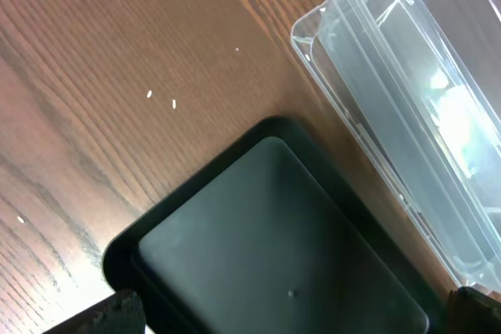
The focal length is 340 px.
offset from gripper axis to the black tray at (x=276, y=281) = Left by 1.5 cm; down by 13.7 cm.
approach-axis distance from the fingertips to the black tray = 16.3 cm.
